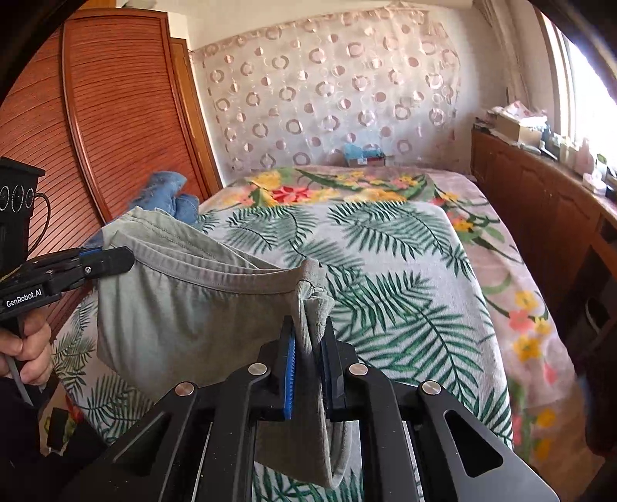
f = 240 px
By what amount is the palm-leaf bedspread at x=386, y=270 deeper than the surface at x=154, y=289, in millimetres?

140

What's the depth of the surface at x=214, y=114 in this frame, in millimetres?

1824

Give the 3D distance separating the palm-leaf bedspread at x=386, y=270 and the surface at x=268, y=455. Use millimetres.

245

